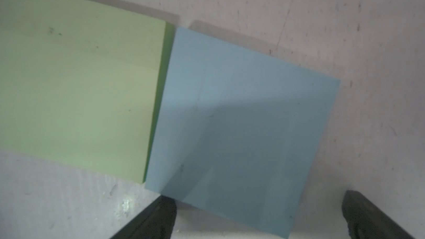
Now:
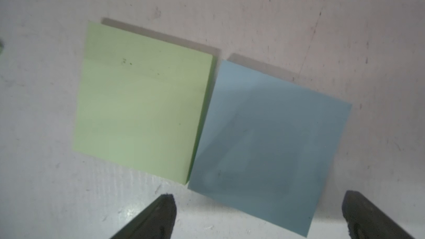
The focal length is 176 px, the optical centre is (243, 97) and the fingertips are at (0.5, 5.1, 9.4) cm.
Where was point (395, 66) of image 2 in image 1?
[391, 34]
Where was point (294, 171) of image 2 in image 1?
[273, 163]
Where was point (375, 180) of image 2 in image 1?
[367, 169]
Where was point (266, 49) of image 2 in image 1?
[236, 14]
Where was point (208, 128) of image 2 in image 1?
[166, 114]
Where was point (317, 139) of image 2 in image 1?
[300, 124]
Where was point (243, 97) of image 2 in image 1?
[207, 75]
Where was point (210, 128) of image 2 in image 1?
[168, 114]
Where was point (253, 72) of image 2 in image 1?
[220, 44]
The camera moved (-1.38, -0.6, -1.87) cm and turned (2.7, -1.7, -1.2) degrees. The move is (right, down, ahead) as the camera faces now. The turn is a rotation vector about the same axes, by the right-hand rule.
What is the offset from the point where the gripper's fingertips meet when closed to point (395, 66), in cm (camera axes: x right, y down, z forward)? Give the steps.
In image 1: (391, 34)
Lens distortion: small
Corrected for the turn = (391, 34) rotated by (-2.7, 1.7, 1.2) degrees = (399, 45)
Shift in y = 45 - 66 = -21 px
Pixels from centre = 45 - 97 = -52 px
Depth = (focal length · move down - pixels from centre · move ahead) / shift = (176 · (-0.6) - (-52) · (-1.87)) / (-21) = (-105.6 - 97.24) / (-21) = -202.84 / (-21) = 9.7 cm
Right of the camera = (x - centre x) · depth / focal length = (395 - 243) · 9.7 / 176 = 8.4 cm
Down from the camera = (y - centre y) · depth / focal length = (66 - 97) · 9.7 / 176 = -1.7 cm
From the fingertips = (right, down, depth) - fingertips = (8.4, -1.7, 9.7) - (0.5, 5.1, 9.4) = (7.9, -6.8, 0.3) cm
Would closing now pinch that exact spot? no
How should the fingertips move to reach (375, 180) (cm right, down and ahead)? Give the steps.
In image 1: (367, 169)
Lens distortion: small
Corrected for the turn = (367, 169) rotated by (-2.7, 1.7, 1.2) degrees = (376, 183)
Shift in y = 183 - 180 = 3 px, too small to triangulate
Depth ≈ 10.6 cm
Right of the camera ≈ 8.0 cm
Down from the camera ≈ 4.6 cm
From the fingertips = (right, down, depth) - fingertips = (8.0, 4.6, 10.6) - (0.5, 5.1, 9.4) = (7.5, -0.5, 1.2) cm
Would closing now pinch that exact spot? no
